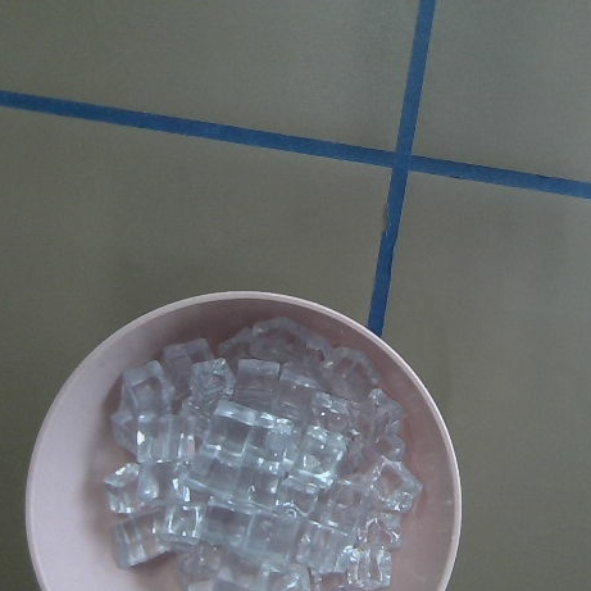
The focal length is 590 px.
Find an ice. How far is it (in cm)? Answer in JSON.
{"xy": [122, 483], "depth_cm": 31.9}
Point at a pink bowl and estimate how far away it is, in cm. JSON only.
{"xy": [77, 454], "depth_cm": 30.4}
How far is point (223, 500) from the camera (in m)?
0.311
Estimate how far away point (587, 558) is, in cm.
37.3
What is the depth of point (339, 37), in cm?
37.5
